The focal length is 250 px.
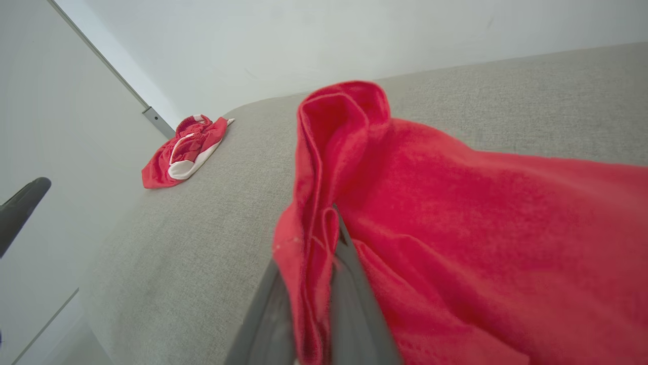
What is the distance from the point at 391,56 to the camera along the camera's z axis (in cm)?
49.0

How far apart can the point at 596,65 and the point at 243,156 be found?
0.39m

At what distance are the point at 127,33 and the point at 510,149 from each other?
1153mm

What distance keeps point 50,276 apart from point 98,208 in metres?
0.27

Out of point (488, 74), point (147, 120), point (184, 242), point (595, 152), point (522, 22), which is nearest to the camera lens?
point (595, 152)

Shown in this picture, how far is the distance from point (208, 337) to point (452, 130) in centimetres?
26.8

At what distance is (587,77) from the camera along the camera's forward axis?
0.20 metres

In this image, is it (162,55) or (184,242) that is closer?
(184,242)

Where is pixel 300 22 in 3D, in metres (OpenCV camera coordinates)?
(-0.053, -0.384, 0.523)

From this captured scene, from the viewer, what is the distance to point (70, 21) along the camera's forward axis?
29.54 inches

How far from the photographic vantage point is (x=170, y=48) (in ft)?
2.53

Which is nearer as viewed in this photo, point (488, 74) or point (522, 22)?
point (488, 74)

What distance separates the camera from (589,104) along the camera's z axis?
0.18 m

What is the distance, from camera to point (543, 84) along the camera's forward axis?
21.0 cm

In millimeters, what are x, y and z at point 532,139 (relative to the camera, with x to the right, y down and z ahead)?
(152, -45, 176)

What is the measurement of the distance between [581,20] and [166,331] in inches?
25.52

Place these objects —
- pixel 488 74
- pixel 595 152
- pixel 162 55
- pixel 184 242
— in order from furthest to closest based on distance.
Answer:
pixel 162 55 > pixel 184 242 > pixel 488 74 > pixel 595 152

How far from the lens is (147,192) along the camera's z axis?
45.6cm

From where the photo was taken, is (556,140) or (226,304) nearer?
(556,140)

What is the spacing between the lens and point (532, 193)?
4.99 inches

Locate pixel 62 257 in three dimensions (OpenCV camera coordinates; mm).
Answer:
(-925, 200, 820)

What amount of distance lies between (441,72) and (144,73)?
1.11m

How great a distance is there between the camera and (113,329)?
269mm
